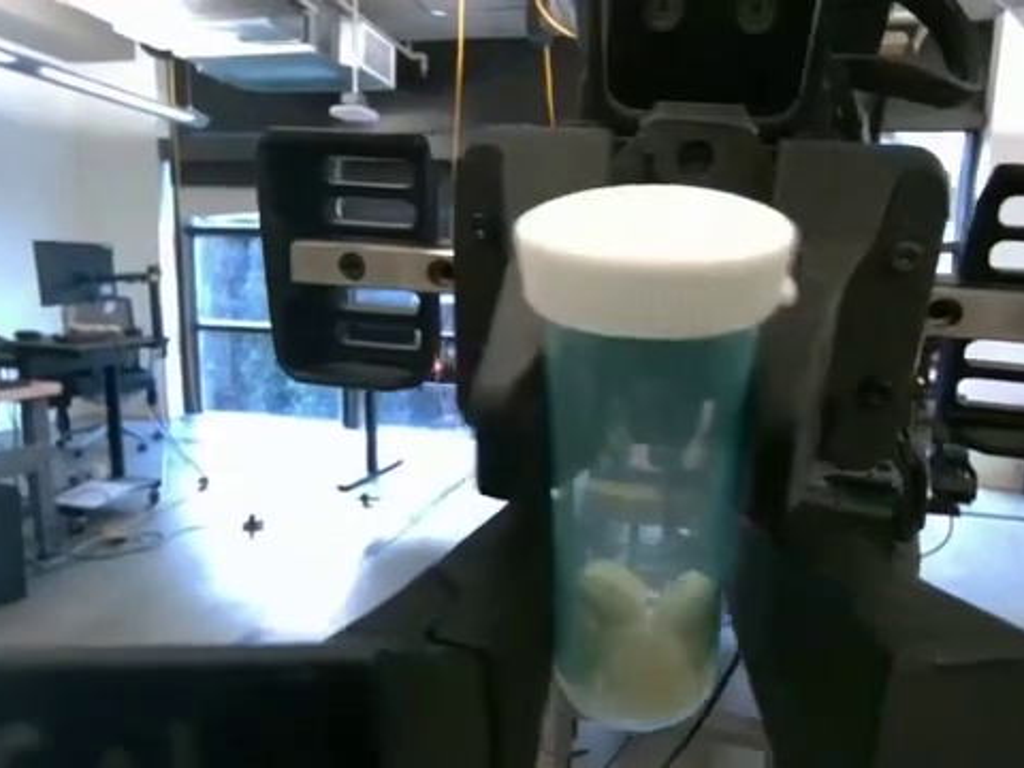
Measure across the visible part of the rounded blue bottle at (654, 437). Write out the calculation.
Real size ~ 6.8 cm
Opposite edges: (654, 186), (654, 728)
Size in the image = 728 - 186 = 542 px
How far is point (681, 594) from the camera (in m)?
0.08
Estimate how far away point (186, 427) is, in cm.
509.6
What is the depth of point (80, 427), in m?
3.82
